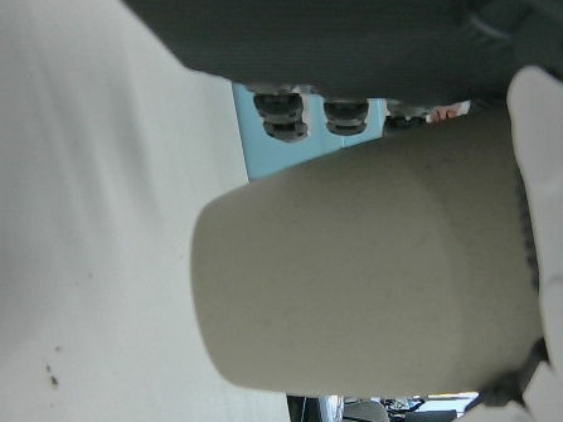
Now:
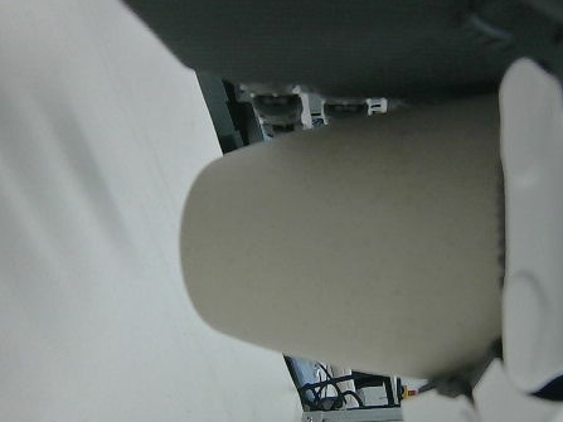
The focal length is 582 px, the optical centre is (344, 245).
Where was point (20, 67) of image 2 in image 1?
[186, 365]
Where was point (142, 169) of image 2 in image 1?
[239, 410]
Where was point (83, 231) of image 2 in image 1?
out of view
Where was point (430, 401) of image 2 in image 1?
on the gripper
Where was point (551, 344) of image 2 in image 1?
moved
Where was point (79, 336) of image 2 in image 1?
out of view
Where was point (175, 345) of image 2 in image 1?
out of view
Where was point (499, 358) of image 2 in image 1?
on the gripper
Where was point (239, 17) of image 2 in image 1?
on the gripper
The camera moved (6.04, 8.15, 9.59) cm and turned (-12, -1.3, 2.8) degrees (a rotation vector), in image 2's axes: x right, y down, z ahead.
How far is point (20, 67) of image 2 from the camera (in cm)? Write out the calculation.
Same point in image 1: (186, 365)
Lens distortion: small
Corrected for the turn = (186, 365) rotated by (12, 1.3, -2.8) degrees = (206, 248)
Parallax in x = 206 - 20 = 186 px
Pixels from centre = 206 - 344 = -138 px
Depth = (focal length * move right - pixels from centre * move ahead) / parallax = (582 * 6.04 - (-138) * 9.59) / 186 = (3515.28 - (-1323.42)) / 186 = 4838.7 / 186 = 26.0 cm
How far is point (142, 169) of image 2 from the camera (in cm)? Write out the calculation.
Same point in image 1: (239, 410)
Lens distortion: small
Corrected for the turn = (239, 410) rotated by (12, 1.3, -2.8) degrees = (261, 288)
Parallax in x = 261 - 142 = 119 px
Pixels from centre = 261 - 344 = -83 px
Depth = (focal length * move right - pixels from centre * move ahead) / parallax = (582 * 6.04 - (-83) * 9.59) / 119 = (3515.28 - (-795.97)) / 119 = 4311.25 / 119 = 36.2 cm
